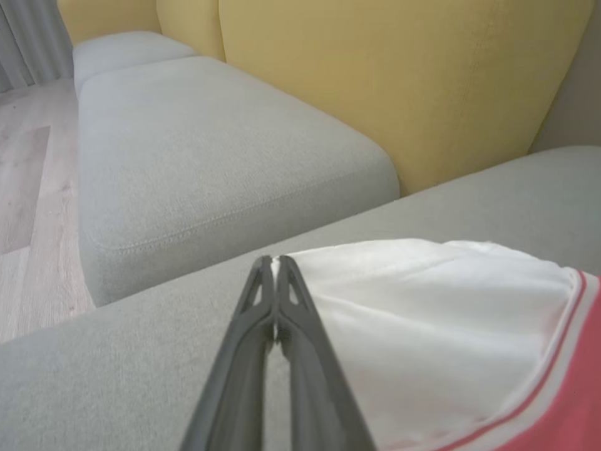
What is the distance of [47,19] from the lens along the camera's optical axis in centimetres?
234.2

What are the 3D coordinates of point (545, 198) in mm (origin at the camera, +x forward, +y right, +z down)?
(387, 295, -32)

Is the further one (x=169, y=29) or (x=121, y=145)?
(x=169, y=29)

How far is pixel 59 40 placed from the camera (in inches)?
96.77

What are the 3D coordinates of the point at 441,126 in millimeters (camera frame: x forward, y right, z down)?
(549, 240, -169)

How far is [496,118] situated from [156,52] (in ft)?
4.396

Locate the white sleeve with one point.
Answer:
(437, 313)

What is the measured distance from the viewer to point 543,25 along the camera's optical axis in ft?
1.566

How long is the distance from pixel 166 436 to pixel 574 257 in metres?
0.378

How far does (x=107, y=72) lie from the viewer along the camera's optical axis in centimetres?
106.0

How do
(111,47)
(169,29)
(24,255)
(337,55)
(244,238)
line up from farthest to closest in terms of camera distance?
1. (169,29)
2. (111,47)
3. (24,255)
4. (337,55)
5. (244,238)

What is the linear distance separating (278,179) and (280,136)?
12.1cm

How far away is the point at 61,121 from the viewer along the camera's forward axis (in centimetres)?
171.9

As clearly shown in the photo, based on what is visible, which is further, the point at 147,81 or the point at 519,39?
the point at 147,81

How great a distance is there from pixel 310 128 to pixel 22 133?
1914 millimetres

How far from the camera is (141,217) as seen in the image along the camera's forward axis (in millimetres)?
413

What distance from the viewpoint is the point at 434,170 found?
59.7 cm

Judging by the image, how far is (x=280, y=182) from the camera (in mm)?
484
